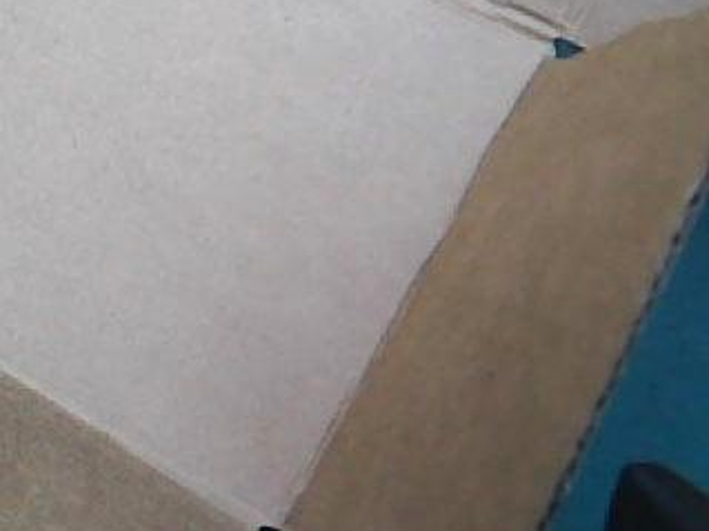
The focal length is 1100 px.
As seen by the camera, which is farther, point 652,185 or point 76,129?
point 76,129

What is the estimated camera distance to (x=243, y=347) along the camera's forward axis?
21.7 cm

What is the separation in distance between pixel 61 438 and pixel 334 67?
8.8cm

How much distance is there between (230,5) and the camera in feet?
0.666

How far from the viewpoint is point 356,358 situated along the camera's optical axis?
0.704 ft

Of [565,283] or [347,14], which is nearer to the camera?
[565,283]

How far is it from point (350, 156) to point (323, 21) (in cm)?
2.5

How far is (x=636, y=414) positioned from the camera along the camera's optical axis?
0.211 metres

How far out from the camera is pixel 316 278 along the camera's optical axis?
0.702 ft

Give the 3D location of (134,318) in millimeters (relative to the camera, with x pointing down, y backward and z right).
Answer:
(11, -216, -44)

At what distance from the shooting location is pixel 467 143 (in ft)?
0.660

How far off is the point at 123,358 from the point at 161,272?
0.066 feet

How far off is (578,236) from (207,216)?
9.6 cm

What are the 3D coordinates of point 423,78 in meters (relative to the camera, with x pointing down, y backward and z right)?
(-0.034, -0.200, 0.012)

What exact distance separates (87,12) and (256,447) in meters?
0.092

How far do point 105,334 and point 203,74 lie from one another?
5.6 cm

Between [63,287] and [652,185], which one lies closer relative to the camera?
[652,185]

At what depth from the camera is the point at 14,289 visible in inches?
8.73

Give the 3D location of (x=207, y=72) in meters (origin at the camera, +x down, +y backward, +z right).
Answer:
(-0.037, -0.205, -0.028)

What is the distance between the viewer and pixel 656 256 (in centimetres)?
10.8

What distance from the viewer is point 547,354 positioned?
123mm
